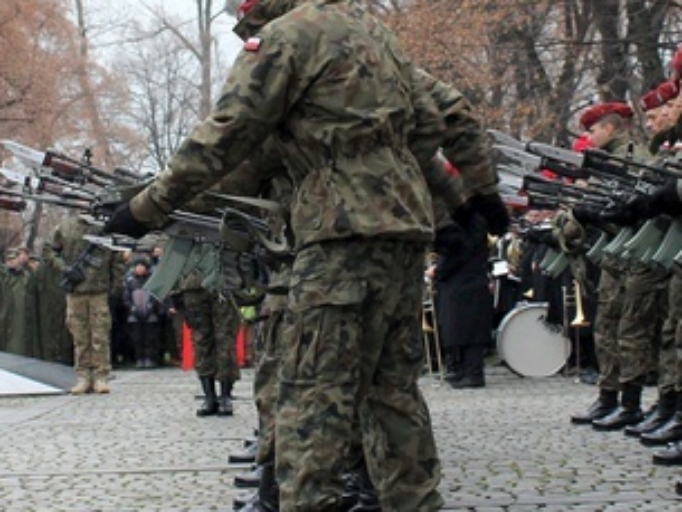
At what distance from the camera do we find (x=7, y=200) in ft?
25.7

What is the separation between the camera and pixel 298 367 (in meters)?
5.59

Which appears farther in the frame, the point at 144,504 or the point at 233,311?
the point at 233,311

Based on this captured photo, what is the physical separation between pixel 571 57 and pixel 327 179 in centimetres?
2166

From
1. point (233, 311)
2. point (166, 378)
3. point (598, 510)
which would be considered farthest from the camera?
point (166, 378)

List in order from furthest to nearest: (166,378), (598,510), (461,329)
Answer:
(166,378) → (461,329) → (598,510)

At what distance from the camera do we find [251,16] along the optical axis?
245 inches

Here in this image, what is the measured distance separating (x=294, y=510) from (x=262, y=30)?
5.20 feet

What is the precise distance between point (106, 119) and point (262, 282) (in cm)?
5065

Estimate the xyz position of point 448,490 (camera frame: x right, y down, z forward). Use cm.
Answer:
(52, 113, 836)

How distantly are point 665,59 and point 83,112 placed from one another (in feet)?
86.6

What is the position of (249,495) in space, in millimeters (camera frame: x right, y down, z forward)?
(-438, 1140, 8287)

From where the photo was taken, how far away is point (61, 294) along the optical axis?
79.4 feet

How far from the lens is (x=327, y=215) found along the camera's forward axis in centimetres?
557

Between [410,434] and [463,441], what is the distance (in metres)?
5.10

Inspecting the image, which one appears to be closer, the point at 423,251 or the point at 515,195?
the point at 423,251

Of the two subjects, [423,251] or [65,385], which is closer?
[423,251]

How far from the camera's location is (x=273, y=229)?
6310 mm

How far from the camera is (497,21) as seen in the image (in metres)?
25.6

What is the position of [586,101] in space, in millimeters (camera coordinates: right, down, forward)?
(4421, -2773, 30893)

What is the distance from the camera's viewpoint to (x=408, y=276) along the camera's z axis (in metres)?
5.87

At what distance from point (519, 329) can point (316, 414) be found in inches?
449

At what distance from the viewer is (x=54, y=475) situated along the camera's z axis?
9.56 m
